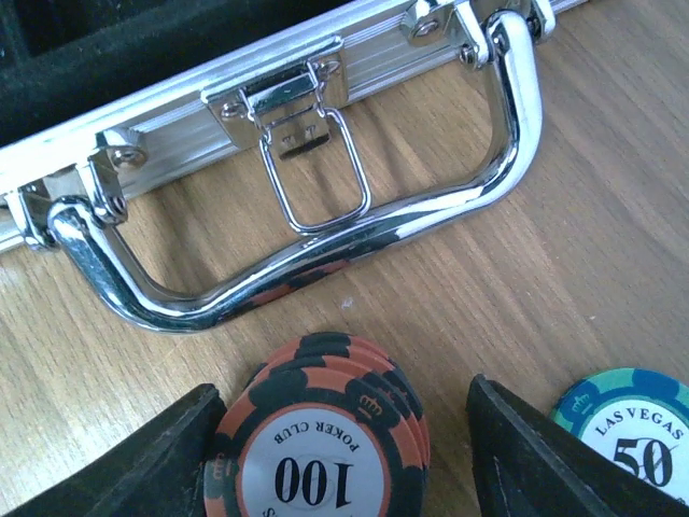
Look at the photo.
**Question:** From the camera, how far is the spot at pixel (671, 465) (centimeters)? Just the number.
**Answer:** 9.1

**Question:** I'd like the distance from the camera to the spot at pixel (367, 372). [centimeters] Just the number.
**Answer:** 8.0

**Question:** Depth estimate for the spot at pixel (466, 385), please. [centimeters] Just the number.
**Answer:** 9.9

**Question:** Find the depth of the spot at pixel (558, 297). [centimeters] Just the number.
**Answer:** 10.1

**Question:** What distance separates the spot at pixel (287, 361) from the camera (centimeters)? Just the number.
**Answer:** 8.3

